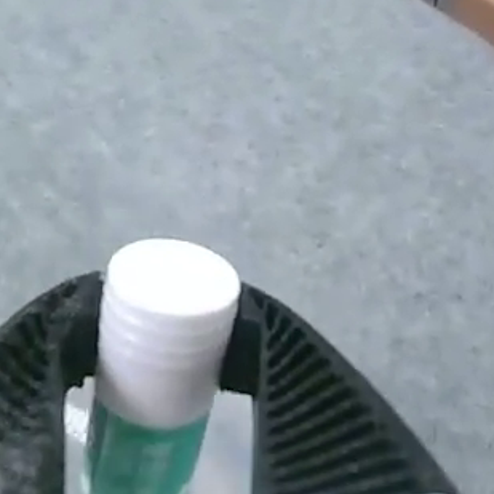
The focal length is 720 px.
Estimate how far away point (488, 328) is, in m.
0.363
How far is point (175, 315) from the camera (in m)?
0.114
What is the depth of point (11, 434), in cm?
9.1
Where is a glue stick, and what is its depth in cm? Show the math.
Location: (170, 302)
Edge pixels: (95, 402), (206, 417)
Span in pixels = sqrt((206 - 95)^2 + (417 - 402)^2) = 112 px
Physical span: about 1.9 cm
Depth = focal length * physical span / span in pixels = 720 * 1.9 / 112 = 12.2 cm
